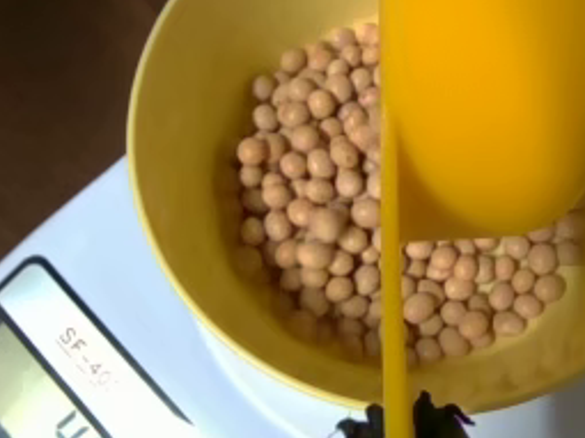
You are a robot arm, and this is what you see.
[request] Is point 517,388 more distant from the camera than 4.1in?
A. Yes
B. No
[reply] A.
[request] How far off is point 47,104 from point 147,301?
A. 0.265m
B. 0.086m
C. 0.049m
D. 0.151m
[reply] B.
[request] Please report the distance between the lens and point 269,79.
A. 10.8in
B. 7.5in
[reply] B.
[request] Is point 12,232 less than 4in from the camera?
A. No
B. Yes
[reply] A.
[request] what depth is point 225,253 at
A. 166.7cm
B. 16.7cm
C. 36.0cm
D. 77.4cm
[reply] B.
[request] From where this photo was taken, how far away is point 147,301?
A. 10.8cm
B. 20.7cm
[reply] B.
